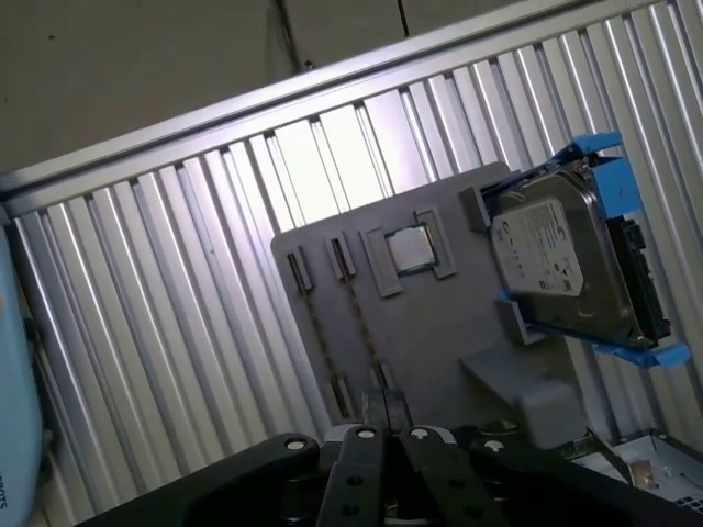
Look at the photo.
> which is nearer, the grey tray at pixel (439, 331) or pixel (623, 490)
pixel (623, 490)
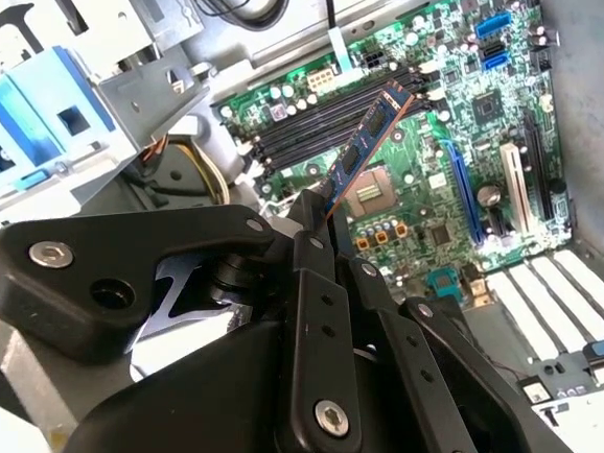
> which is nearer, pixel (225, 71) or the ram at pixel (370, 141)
the ram at pixel (370, 141)
